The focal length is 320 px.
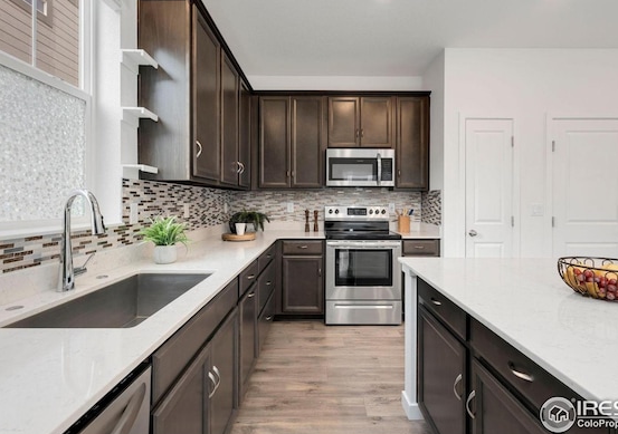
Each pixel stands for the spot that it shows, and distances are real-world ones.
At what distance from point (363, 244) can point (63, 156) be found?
2.37m

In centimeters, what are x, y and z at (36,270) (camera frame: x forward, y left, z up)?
(123, 102, -20)

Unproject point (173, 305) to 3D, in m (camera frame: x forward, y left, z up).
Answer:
(1.10, 0.46, -0.30)

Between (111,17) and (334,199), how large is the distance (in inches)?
102

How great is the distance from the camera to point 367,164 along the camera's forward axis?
340 centimetres

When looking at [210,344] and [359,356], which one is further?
[359,356]

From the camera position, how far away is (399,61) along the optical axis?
10.9ft

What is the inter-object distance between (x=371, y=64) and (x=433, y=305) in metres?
2.82

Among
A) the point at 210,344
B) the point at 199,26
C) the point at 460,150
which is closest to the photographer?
the point at 210,344

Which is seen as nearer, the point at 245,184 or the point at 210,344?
the point at 210,344

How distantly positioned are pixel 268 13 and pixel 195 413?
2688 mm

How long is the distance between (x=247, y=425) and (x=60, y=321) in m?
1.07

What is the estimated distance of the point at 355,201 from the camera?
3.76 meters

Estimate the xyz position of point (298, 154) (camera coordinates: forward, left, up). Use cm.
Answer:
(350, 10, 69)

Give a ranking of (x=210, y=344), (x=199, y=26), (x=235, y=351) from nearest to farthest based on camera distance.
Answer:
1. (x=210, y=344)
2. (x=235, y=351)
3. (x=199, y=26)

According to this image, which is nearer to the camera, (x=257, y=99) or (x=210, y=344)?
(x=210, y=344)

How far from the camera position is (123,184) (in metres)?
1.79

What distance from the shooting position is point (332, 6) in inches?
94.1

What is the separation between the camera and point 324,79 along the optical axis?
3735mm

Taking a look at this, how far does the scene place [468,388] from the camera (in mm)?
1114

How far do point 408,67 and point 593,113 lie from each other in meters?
1.84

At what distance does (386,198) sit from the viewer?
3.76m

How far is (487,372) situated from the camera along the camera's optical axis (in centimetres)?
99
